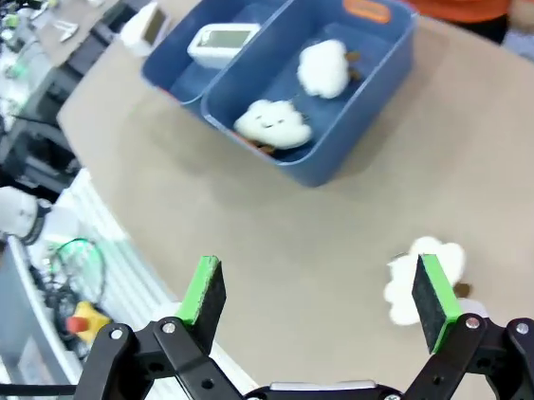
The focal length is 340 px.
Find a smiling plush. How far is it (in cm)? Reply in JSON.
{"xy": [272, 124], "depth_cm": 45.3}
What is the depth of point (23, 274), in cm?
71.5
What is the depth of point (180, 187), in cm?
54.1
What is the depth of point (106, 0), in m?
1.501
